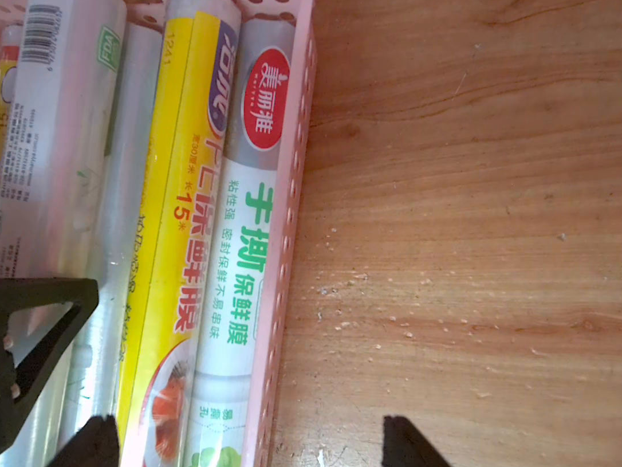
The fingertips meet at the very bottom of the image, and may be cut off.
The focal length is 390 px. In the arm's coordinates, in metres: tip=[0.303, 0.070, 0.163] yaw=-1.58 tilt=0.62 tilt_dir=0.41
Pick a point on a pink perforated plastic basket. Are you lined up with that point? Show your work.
Pink perforated plastic basket: at (291, 137)
Spot straight below the gripper: (327, 335)
Offset right in the image ≈ -0.005 m
Offset up in the image ≈ 0.093 m
Image right, in the arm's axes = (cos(yaw), sin(yaw)) = (cos(-1.58), sin(-1.58)) = (-0.009, -1.000)
Image up, in the arm's axes = (-sin(yaw), cos(yaw)) = (1.000, -0.009)
Move = offset right × image right + offset up × image up = -0.005 × (-0.009, -1.000) + 0.093 × (1.000, -0.009) = (0.093, 0.004) m
New position = tip + move = (0.303, 0.070) + (0.093, 0.004) = (0.396, 0.074) m
Length of the move = √(0.093² + 0.004²) = 0.093 m
Lined up (within 0.02 m)? 0.093 ≥ 0.02, so no
